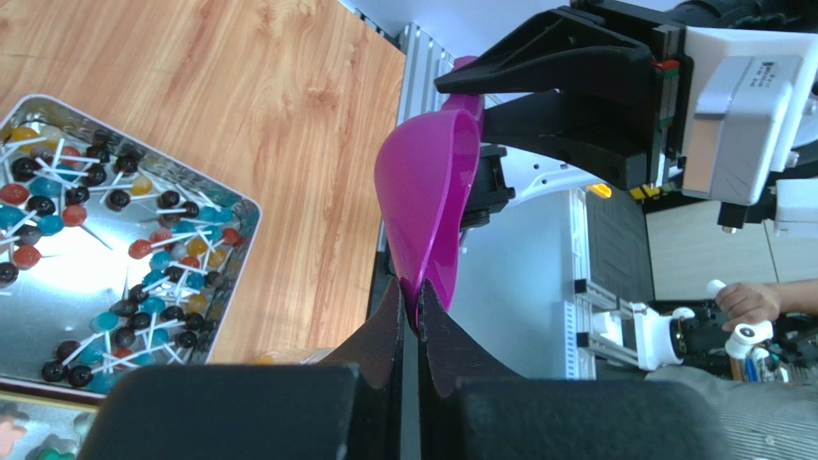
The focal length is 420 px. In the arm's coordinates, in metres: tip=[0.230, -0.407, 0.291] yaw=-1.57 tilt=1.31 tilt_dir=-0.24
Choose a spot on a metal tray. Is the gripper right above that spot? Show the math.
Metal tray: at (61, 292)
Spot straight below the gripper: (195, 335)
Offset right in the image: about -0.091 m
Offset up in the image: about 0.023 m
Image right, in the arm's axes = (cos(yaw), sin(yaw)) = (cos(-1.57), sin(-1.57)) = (0.001, -1.000)
Image up, in the arm's axes = (-sin(yaw), cos(yaw)) = (1.000, 0.001)
Move = offset right * image right + offset up * image up = -0.091 * (0.001, -1.000) + 0.023 * (1.000, 0.001) = (0.023, 0.091) m
Goal = tip + move = (0.230, -0.407) + (0.023, 0.091) = (0.253, -0.316) m
Length of the move = sqrt(0.023^2 + 0.091^2) = 0.094 m
Lined up (within 0.02 m)? 0.094 >= 0.02, so no
